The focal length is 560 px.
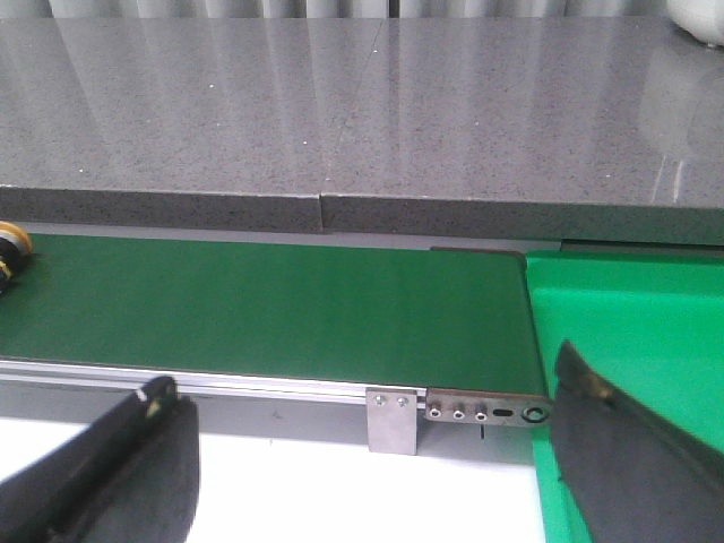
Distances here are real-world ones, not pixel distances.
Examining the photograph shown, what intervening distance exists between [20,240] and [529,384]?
42.2cm

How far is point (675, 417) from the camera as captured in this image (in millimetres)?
414

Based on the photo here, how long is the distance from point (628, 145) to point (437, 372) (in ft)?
1.161

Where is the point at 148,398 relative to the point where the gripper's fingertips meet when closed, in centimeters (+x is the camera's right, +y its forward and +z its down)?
(-4.0, -1.8, -0.7)

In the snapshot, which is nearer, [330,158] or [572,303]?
[572,303]

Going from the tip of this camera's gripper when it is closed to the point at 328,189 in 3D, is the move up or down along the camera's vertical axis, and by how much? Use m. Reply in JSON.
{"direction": "up", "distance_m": 0.096}

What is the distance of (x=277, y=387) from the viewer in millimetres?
372

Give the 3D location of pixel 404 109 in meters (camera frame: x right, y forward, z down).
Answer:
(0.055, 0.671, -0.179)

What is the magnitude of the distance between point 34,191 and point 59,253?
94mm

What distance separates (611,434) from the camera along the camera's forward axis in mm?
90

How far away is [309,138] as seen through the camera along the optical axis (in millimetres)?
610

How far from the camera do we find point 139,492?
9.2cm

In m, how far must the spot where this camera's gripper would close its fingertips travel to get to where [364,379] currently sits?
0.256

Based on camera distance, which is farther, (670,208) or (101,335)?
(670,208)

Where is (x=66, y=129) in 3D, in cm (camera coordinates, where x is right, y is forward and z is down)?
(-33.8, 64.9, -14.9)

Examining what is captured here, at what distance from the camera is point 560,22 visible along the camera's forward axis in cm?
96.3

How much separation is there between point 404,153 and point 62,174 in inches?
13.50

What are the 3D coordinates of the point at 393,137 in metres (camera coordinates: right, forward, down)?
(0.038, 0.606, -0.132)

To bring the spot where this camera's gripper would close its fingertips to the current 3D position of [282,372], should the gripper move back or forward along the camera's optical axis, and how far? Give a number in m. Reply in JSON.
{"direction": "forward", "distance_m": 0.257}

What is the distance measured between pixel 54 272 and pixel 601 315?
1.559ft

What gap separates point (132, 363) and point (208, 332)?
2.13 inches

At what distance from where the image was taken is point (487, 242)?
520 millimetres

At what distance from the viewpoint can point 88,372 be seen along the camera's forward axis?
0.385 meters

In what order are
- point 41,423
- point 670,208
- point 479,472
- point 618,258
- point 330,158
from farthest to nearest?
1. point 330,158
2. point 618,258
3. point 670,208
4. point 41,423
5. point 479,472

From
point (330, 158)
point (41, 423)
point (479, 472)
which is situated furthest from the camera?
point (330, 158)

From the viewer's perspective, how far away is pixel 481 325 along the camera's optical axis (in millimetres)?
403

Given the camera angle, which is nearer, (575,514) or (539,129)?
(575,514)
